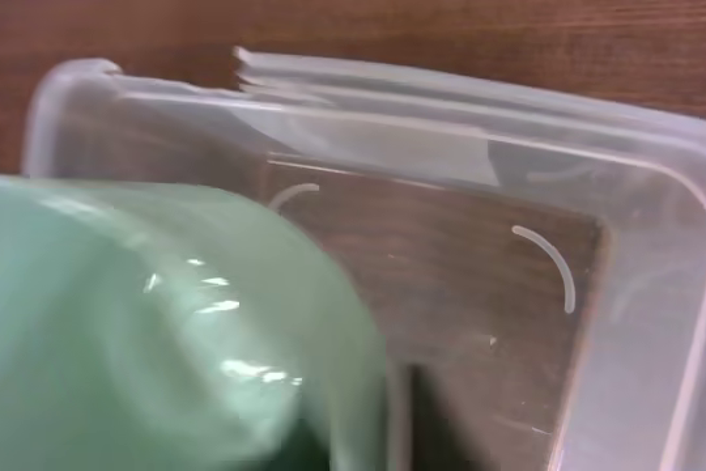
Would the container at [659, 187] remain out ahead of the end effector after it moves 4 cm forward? yes
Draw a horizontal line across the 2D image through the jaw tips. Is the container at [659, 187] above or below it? The container at [659, 187] appears above the jaw tips in the 2D image.
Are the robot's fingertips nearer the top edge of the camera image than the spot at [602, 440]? Yes.
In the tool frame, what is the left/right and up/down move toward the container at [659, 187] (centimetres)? 10.5 cm right and 2.4 cm up, roughly.
